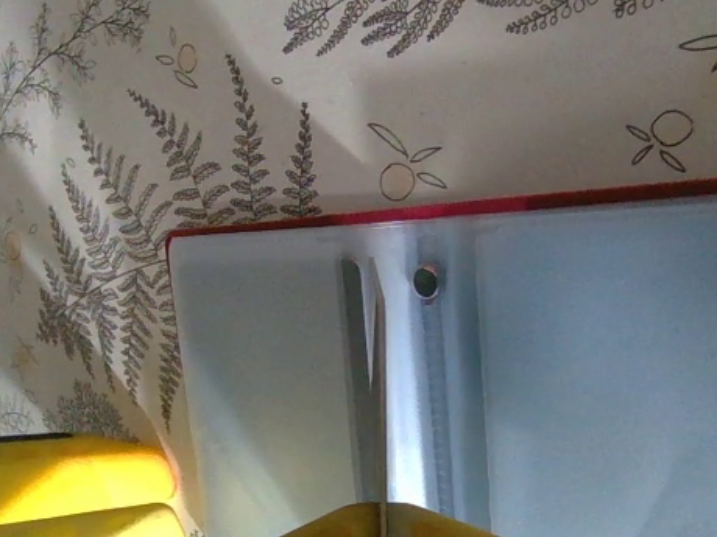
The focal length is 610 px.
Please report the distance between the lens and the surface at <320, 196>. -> 14.0 cm.
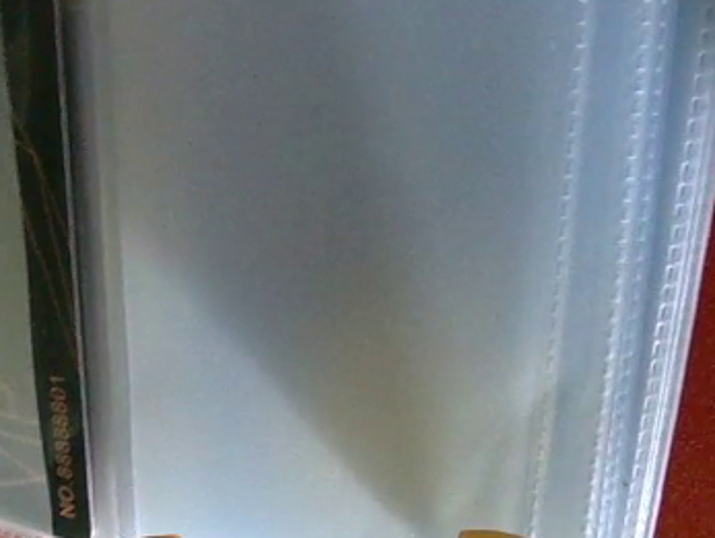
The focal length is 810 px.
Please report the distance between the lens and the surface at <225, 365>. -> 10.4 cm.
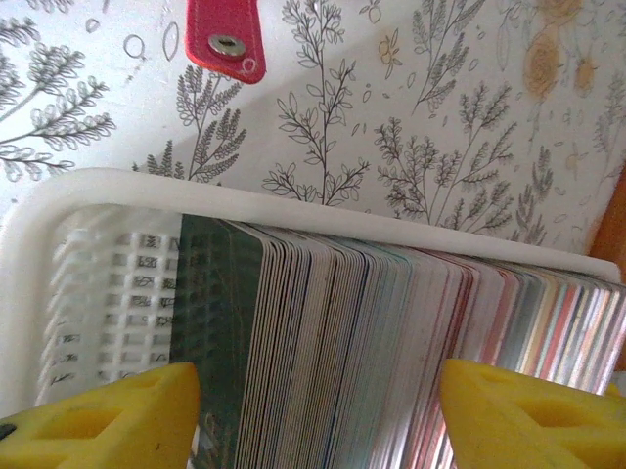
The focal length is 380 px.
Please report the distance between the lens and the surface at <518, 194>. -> 21.4 cm.
